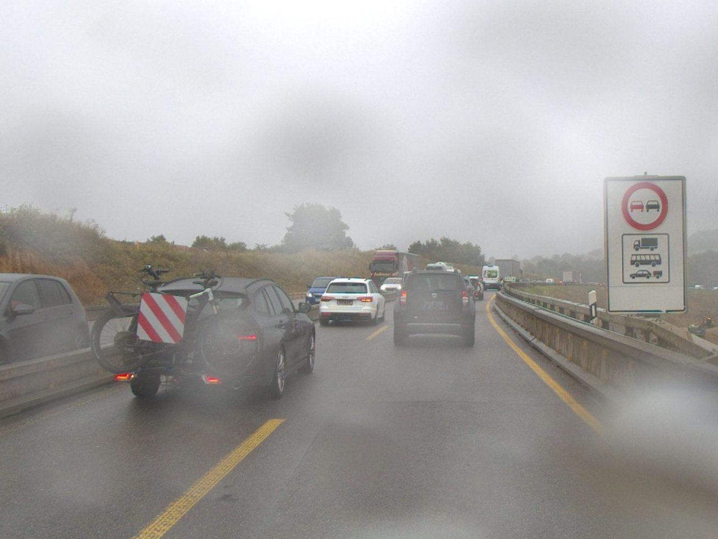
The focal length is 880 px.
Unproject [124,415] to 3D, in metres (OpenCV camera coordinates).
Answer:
(-2.35, 1.40, 9.11)

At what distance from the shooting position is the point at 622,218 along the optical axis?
13214 millimetres

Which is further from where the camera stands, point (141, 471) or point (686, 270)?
point (686, 270)

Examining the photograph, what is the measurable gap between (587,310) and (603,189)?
5.81ft

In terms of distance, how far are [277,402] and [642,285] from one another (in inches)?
253

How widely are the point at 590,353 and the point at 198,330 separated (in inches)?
254

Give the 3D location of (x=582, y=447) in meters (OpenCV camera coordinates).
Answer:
(3.36, 2.56, 13.08)

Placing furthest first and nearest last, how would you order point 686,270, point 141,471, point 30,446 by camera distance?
point 686,270 > point 30,446 > point 141,471

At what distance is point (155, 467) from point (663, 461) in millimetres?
4177

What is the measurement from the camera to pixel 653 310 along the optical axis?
13148mm

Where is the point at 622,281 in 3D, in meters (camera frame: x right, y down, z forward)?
(4.01, 0.18, 13.18)

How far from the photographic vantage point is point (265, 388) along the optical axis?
367 inches

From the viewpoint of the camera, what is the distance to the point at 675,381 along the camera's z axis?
7799 mm

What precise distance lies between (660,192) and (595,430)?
3593mm

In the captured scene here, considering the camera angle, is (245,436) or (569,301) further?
(569,301)

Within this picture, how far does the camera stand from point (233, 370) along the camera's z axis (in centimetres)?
931

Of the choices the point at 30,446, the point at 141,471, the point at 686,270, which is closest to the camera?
the point at 141,471

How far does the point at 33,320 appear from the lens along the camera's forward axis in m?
9.03

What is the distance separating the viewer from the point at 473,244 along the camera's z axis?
1358 centimetres

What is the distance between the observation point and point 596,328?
13331 mm

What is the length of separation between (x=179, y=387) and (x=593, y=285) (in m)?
6.93

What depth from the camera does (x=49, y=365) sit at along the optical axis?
8995 mm

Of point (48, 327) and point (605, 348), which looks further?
point (605, 348)
